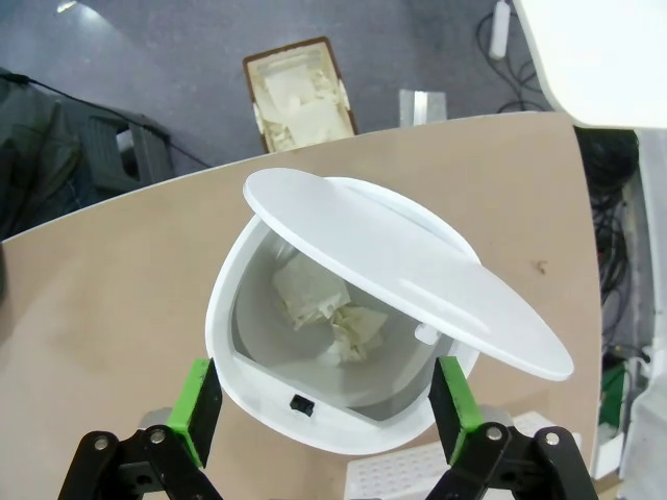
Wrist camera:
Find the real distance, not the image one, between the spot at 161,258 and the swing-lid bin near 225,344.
0.165 meters
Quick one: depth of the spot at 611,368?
1.099 meters
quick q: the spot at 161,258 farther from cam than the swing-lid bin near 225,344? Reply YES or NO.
YES
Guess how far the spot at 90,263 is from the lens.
0.308 meters
